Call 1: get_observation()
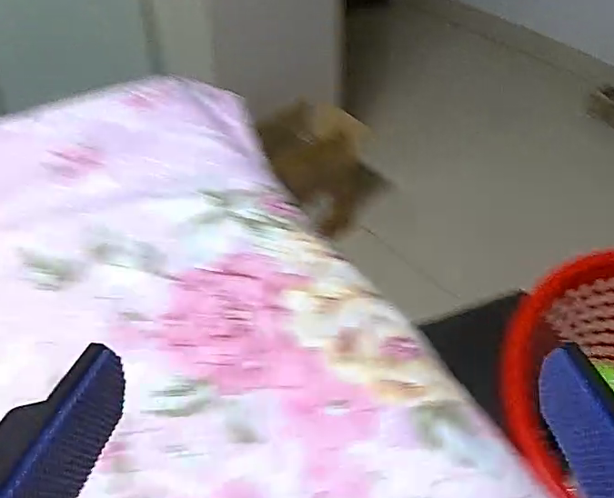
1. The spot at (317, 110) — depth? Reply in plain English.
It's about 123.9 cm away.
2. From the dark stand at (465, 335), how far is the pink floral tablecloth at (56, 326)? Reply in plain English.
Best guess: 34.6 cm.
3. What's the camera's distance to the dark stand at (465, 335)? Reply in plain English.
I'd say 48.2 cm.
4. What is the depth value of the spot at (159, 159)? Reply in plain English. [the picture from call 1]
The camera is 36.6 cm from the spot at (159, 159).
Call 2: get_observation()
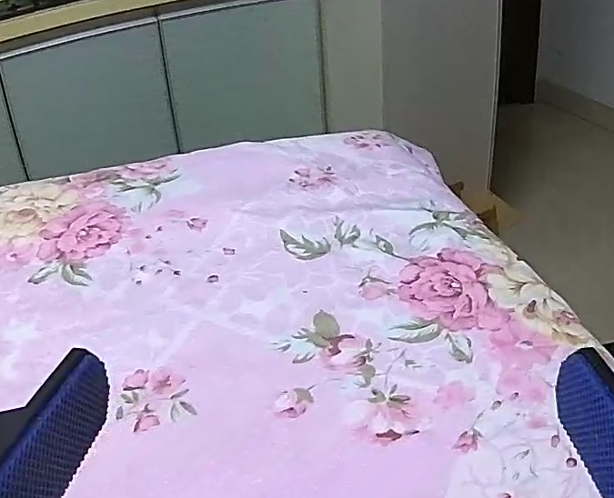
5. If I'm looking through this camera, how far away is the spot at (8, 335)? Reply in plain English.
The spot at (8, 335) sits about 35.3 cm away.
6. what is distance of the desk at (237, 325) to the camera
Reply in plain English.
35.5 cm from the camera.
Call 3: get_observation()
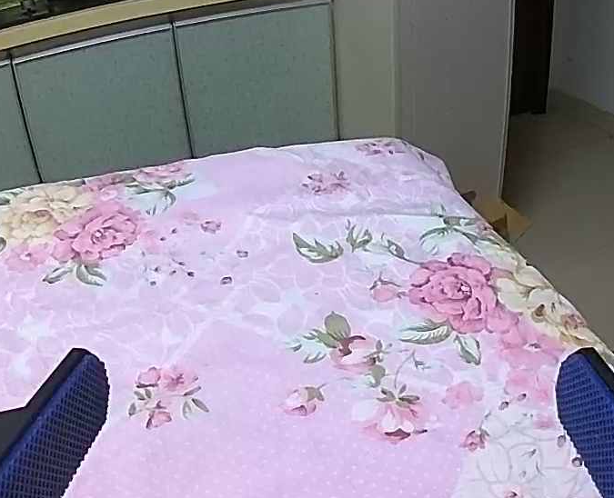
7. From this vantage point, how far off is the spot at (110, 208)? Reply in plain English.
48.7 cm or so.
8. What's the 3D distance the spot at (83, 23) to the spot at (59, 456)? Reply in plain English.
About 116.7 cm apart.
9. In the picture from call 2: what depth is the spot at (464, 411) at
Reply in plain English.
Estimated at 28.5 cm.
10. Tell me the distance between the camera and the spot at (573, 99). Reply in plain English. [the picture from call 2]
About 227.6 cm.
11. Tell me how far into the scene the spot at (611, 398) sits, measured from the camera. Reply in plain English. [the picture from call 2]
Its depth is about 8.6 cm.
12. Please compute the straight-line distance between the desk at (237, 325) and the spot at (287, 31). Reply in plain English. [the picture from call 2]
Somewhere around 104.0 cm.
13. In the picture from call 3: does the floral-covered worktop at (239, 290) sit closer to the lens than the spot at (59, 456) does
no
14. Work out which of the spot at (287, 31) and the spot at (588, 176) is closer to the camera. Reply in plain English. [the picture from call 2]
That would be the spot at (287, 31).
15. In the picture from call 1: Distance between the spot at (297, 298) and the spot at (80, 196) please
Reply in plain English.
My estimate is 16.4 cm.
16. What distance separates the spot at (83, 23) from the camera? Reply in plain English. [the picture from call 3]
Somewhere near 104.7 cm.
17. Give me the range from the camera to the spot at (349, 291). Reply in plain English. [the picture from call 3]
Roughly 38.1 cm.
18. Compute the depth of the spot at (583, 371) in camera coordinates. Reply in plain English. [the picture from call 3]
The spot at (583, 371) sits about 9.8 cm away.
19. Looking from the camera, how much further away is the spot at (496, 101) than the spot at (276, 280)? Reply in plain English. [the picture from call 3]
Roughly 81.7 cm.
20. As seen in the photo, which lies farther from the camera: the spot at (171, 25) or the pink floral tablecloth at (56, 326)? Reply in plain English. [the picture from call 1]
The spot at (171, 25) is further away.
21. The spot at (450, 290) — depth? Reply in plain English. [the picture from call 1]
Around 116.0 cm.
